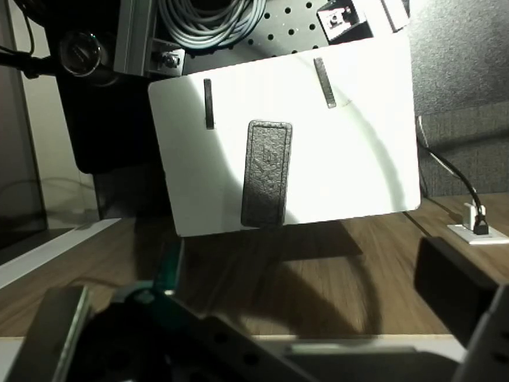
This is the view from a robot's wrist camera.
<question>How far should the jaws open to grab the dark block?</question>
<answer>~5 cm</answer>
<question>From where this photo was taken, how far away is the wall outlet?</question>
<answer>~92 cm</answer>
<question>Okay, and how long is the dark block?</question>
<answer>~13 cm</answer>
